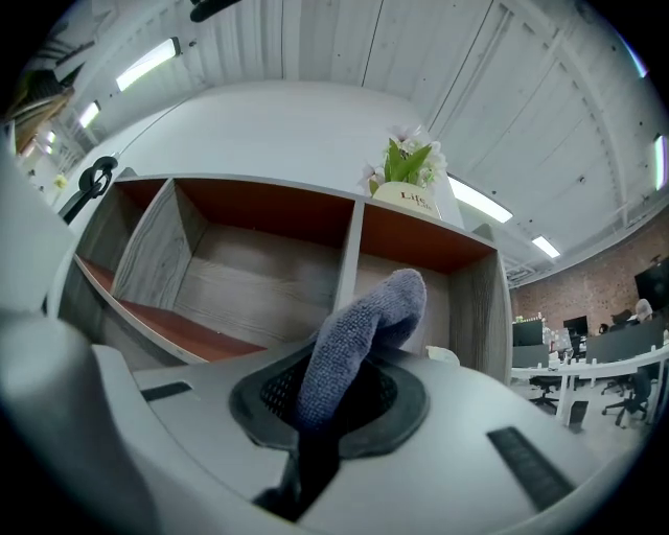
which is deeper the cloth seen at [360, 332] or point [289, 207]
point [289, 207]
Point [207, 245] vs point [388, 359]: is the first one nearer the camera? (yes/no)
no
Estimate how far from the lens point [384, 218] is.
204 mm
